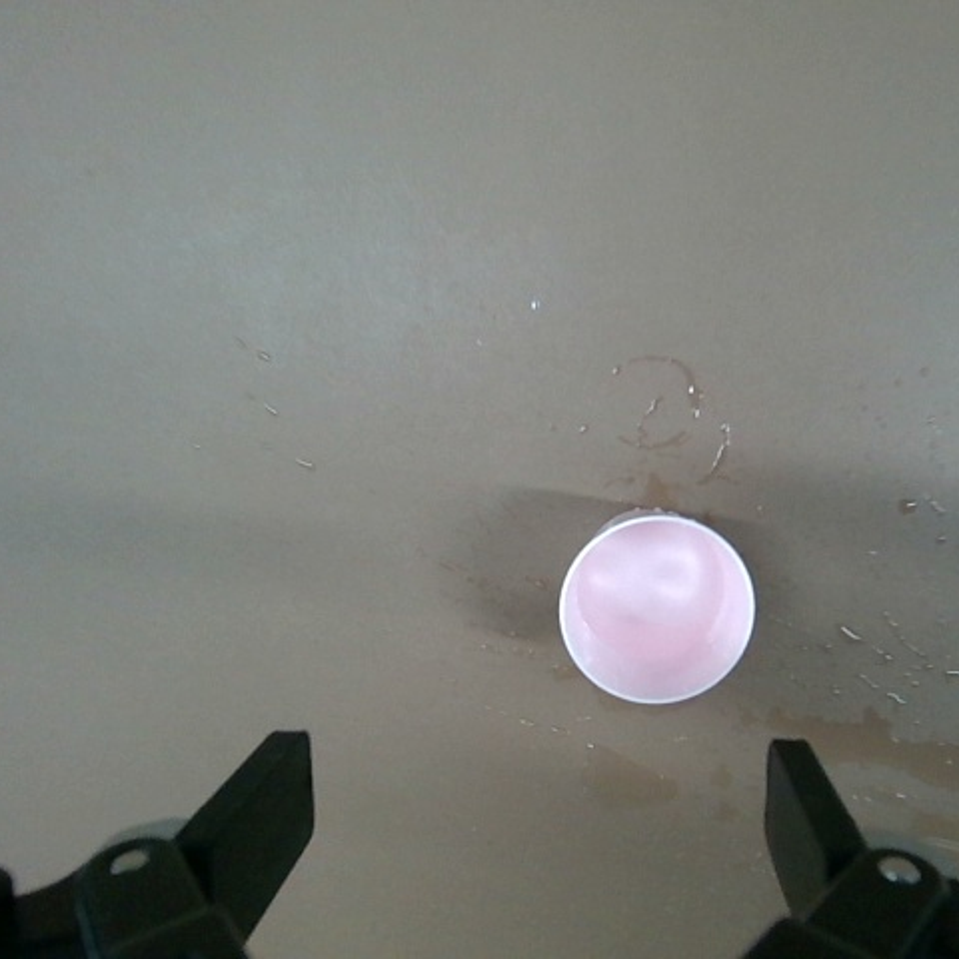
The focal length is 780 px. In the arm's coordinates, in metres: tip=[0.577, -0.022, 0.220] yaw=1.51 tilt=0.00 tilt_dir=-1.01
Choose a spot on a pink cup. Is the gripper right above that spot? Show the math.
Pink cup: pixel (656, 594)
Going straight down, the gripper lands at: (571, 572)
Offset right in the picture ≈ 0.042 m
Offset up in the picture ≈ -0.007 m
Picture right, in the arm's axes = (cos(yaw), sin(yaw)) = (cos(1.51), sin(1.51)) = (0.061, 0.998)
Picture up, in the arm's axes = (-sin(yaw), cos(yaw)) = (-0.998, 0.061)
Move = offset right × picture right + offset up × picture up = 0.042 × (0.061, 0.998) + (-0.007) × (-0.998, 0.061) = (0.010, 0.041) m
Target = tip + move = (0.577, -0.022) + (0.010, 0.041) = (0.587, 0.019) m
Distance to move = √(0.010² + 0.041²) = 0.042 m
Lined up (within 0.02 m)? 0.042 ≥ 0.02, so no
